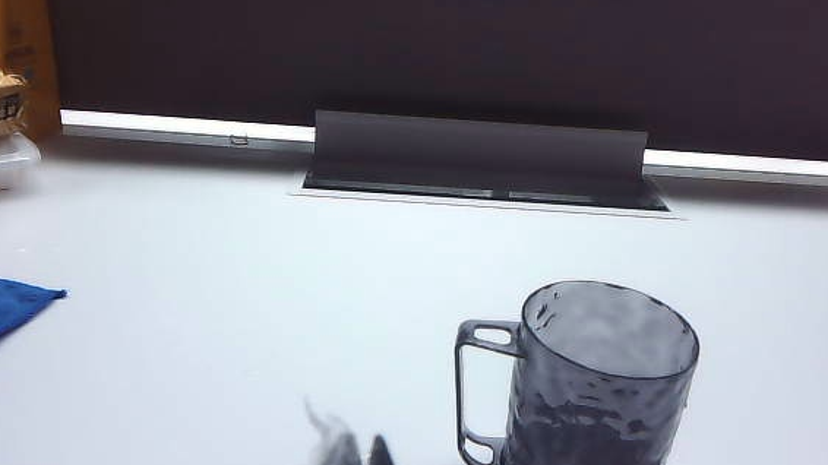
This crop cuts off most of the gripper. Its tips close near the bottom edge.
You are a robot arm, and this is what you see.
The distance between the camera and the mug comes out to 0.341 meters.
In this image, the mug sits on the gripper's right.
